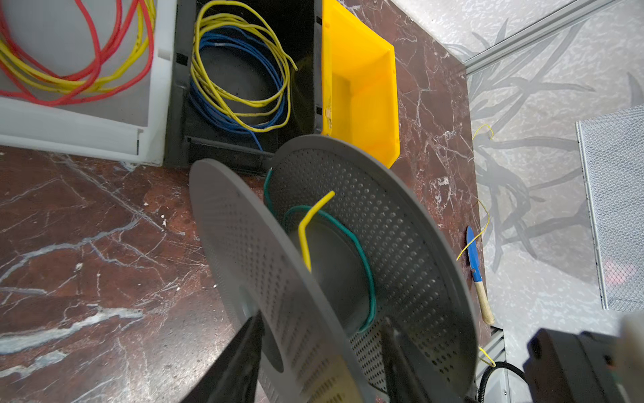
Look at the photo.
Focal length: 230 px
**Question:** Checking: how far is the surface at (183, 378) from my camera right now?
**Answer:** Looks like 0.198 m.

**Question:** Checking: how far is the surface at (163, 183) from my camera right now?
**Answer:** Looks like 0.203 m.

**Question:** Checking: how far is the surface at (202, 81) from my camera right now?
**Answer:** Looks like 0.207 m.

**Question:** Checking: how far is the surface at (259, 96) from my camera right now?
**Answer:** Looks like 0.260 m.

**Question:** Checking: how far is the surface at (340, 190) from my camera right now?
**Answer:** Looks like 0.128 m.

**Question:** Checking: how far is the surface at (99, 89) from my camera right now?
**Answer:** Looks like 0.153 m.

